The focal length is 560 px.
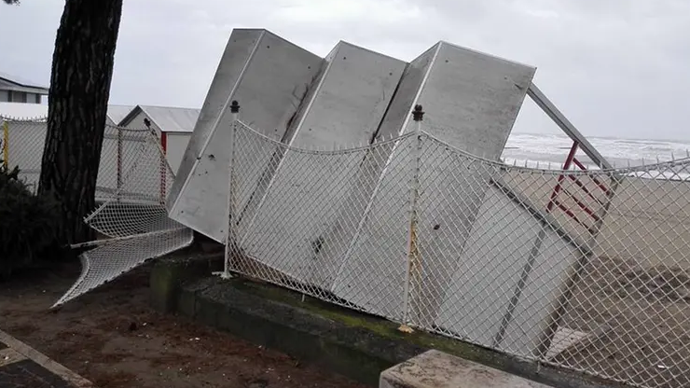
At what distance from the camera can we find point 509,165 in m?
3.61

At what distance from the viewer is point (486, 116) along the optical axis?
15.6 feet

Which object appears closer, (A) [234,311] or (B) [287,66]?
(A) [234,311]

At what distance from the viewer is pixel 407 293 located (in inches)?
156

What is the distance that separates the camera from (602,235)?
14.3 feet

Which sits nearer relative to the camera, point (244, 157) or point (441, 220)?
point (441, 220)

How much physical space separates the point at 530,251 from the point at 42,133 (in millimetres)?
8501

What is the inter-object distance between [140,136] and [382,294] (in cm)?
493

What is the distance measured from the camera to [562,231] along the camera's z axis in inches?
166

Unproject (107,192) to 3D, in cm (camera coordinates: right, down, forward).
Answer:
(-348, -2, 828)

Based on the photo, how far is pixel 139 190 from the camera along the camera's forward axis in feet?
25.6

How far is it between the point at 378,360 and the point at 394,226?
1.09 meters

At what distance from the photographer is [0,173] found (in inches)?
262

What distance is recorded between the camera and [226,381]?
3.86m

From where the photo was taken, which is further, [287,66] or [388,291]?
[287,66]

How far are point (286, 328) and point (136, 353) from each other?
1177 millimetres

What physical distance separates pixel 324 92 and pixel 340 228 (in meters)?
1.35

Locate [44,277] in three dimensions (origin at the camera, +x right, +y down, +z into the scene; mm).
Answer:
(-3363, 932, 6340)

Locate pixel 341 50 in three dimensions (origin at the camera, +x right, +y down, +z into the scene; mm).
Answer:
(-31, -1365, 5351)

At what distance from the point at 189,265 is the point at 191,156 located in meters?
1.11

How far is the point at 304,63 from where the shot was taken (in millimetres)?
5663
